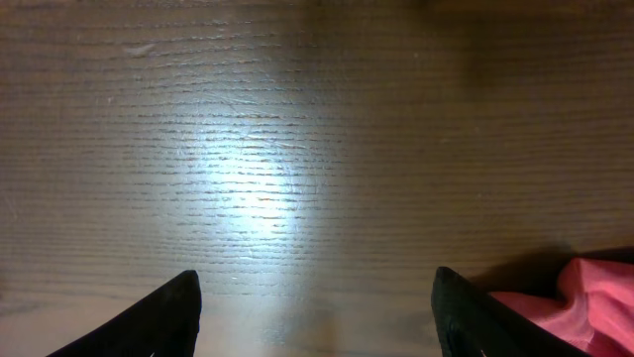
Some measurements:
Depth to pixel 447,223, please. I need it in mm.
Estimated at 177 millimetres.
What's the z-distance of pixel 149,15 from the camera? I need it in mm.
Pixel 149,15 sits about 125 millimetres away.
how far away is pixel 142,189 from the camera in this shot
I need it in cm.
16.6 centimetres from the camera.
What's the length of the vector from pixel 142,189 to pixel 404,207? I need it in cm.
That's roughly 13.8 centimetres.
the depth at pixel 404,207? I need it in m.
Somewhere near 0.171 metres.
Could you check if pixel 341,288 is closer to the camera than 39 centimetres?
yes
